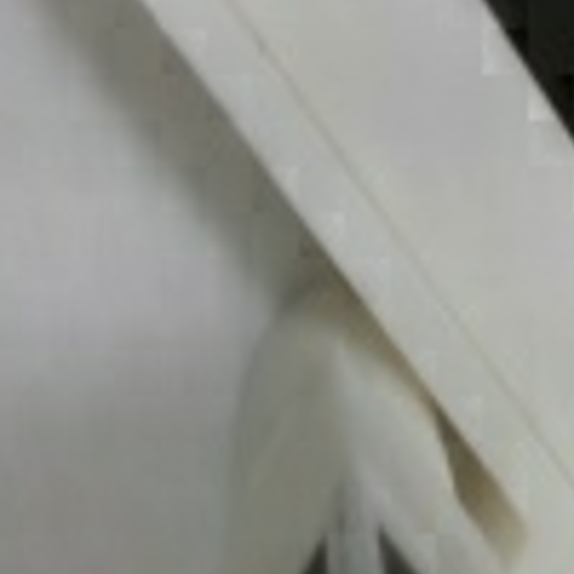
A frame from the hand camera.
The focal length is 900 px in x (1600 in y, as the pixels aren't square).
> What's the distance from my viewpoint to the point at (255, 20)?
118mm or so.
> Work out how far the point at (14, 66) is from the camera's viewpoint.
Estimated at 144mm.
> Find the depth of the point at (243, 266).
The point at (243, 266) sits about 149mm away.
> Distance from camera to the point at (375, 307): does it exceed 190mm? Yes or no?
no
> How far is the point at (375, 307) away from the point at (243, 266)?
31mm
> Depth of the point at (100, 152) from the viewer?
The depth is 146mm.
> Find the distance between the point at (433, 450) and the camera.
Close to 131mm.
